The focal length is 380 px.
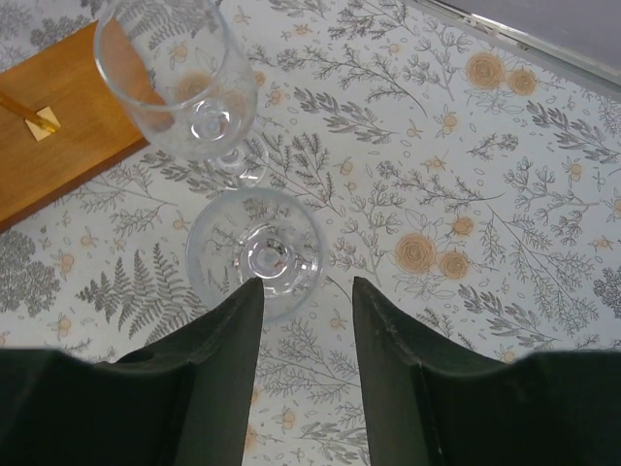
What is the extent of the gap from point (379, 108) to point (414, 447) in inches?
14.13

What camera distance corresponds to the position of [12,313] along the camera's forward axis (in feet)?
1.156

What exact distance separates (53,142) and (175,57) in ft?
0.454

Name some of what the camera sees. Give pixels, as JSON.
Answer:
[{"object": "wine glass", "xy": [257, 254]}]

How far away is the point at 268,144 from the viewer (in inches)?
14.70

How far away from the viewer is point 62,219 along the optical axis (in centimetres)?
36.0

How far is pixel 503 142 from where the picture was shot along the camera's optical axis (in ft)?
1.259

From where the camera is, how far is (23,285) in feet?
1.163

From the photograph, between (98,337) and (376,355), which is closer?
(376,355)

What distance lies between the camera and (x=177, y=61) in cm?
37.4

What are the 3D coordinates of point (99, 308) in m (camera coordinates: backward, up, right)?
(-0.356, -0.067, -0.199)

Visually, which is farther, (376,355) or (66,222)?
(66,222)

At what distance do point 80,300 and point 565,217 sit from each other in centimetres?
48.1

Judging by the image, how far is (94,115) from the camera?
348 mm

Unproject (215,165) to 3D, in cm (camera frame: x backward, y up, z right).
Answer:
(-36.8, 6.9, -9.2)

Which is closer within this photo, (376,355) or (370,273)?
(376,355)

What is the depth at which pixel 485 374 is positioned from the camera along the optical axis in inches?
1.66
